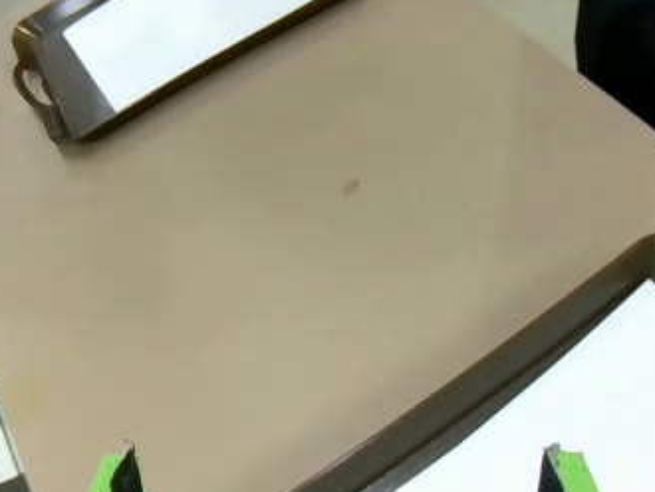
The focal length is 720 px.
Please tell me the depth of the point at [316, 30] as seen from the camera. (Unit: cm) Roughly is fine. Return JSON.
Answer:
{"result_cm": 73}
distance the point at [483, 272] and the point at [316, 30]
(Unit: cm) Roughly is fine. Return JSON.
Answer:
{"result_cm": 34}
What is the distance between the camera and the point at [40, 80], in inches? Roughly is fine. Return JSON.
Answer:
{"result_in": 31}
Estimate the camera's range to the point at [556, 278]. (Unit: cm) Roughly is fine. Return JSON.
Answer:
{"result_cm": 52}
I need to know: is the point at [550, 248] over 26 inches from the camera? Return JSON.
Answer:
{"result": false}
